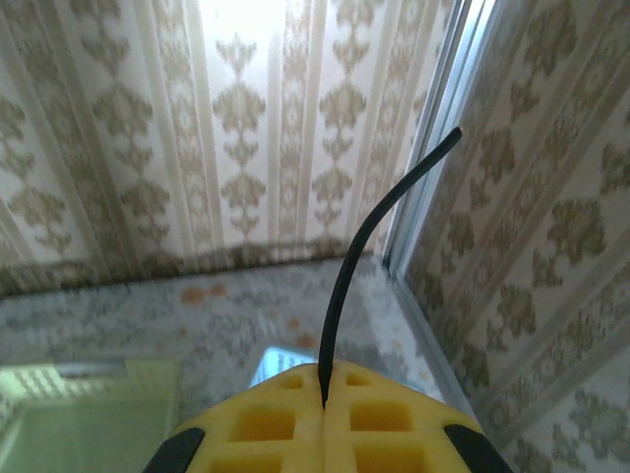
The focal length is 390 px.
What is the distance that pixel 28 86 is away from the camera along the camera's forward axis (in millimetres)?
424

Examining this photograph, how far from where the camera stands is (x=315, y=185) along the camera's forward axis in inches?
24.17

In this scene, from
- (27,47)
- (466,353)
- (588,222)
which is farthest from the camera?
(466,353)

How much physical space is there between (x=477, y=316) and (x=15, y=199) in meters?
0.65

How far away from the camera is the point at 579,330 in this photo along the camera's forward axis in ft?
1.26

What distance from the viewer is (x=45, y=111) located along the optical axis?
44.6 centimetres

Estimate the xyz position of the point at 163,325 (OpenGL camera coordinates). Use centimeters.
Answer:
(-23.6, -13.7, -58.6)

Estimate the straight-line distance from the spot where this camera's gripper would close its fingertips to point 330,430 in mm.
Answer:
31

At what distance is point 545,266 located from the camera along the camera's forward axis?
16.45 inches

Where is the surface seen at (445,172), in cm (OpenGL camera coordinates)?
(19.6, 9.7, -58.8)

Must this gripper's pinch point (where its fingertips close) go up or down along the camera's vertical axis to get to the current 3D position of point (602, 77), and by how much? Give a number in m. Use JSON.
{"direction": "up", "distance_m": 0.176}

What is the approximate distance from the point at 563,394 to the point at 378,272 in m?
0.35

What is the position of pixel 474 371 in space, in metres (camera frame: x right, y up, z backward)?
(0.232, -0.200, -0.564)

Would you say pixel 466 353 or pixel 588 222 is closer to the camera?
pixel 588 222

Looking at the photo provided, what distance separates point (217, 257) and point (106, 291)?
0.18 meters

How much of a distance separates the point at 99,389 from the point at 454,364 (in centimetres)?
51.2

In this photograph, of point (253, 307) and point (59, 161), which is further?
point (253, 307)

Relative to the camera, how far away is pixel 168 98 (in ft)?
1.54

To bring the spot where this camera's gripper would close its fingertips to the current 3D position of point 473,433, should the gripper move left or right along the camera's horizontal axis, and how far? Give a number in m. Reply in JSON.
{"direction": "right", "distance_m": 0.024}

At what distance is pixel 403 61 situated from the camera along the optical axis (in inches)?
19.98

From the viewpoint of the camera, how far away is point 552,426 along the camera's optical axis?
428mm

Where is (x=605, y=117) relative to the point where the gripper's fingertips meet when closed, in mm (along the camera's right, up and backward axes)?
(255, 141, -244)

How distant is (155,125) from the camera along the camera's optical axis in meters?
0.49

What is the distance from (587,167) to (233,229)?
1.579 feet

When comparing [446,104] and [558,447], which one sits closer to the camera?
[558,447]

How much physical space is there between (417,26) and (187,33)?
0.917ft

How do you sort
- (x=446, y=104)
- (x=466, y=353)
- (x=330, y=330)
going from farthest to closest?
(x=466, y=353), (x=446, y=104), (x=330, y=330)
